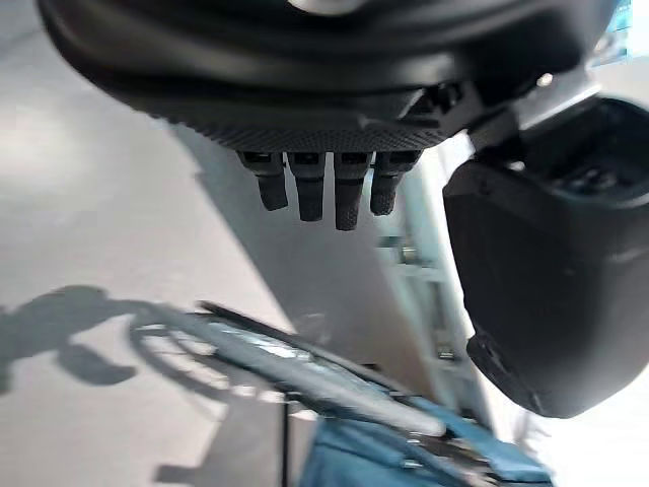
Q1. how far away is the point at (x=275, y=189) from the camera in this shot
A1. 6.0 inches

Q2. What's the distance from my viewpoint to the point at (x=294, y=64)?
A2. 1.9 inches

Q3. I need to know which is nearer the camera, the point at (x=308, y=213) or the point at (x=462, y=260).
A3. the point at (x=462, y=260)

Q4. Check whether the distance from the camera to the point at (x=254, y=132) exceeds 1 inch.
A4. yep

